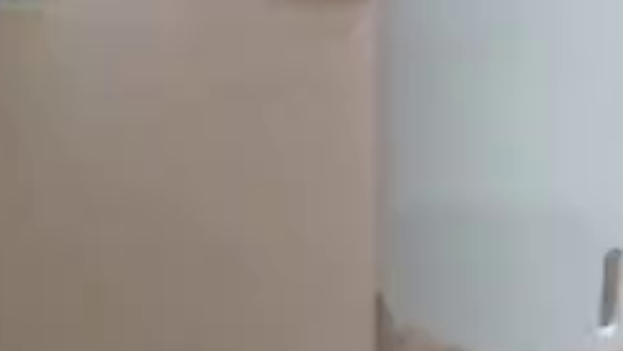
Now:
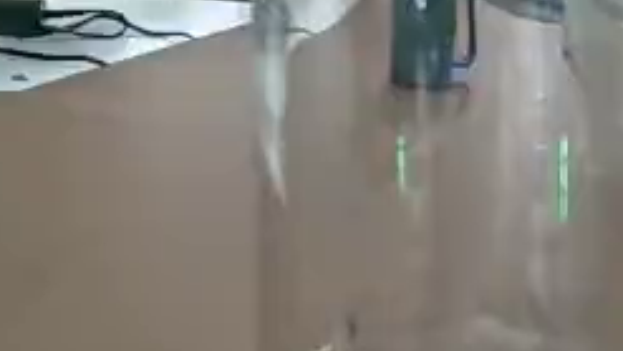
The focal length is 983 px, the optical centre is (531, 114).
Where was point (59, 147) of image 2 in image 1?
[45, 58]
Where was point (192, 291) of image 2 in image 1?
[212, 182]
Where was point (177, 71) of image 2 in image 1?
out of view
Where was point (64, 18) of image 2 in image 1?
out of view
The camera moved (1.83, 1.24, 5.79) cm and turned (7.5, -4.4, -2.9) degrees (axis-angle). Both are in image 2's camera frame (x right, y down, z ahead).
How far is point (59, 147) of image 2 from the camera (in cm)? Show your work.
Same point in image 1: (45, 58)
Lens distortion: small
Corrected for the turn = (45, 58) rotated by (-7.5, 4.4, 2.9) degrees = (136, 165)
Parallax in x = 136 - 59 = 77 px
Pixels from centre = 136 - 531 = -395 px
Depth = (focal length * move right - pixels from centre * move ahead) / parallax = (983 * 1.83 - (-395) * 5.79) / 77 = (1798.89 - (-2287.05)) / 77 = 4085.94 / 77 = 53.1 cm
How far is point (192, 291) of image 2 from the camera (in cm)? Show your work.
Same point in image 1: (212, 182)
Lens distortion: small
Corrected for the turn = (212, 182) rotated by (-7.5, 4.4, 2.9) degrees = (283, 296)
Parallax in x = 283 - 192 = 91 px
Pixels from centre = 283 - 531 = -248 px
Depth = (focal length * move right - pixels from centre * move ahead) / parallax = (983 * 1.83 - (-248) * 5.79) / 91 = (1798.89 - (-1435.92)) / 91 = 3234.81 / 91 = 35.5 cm
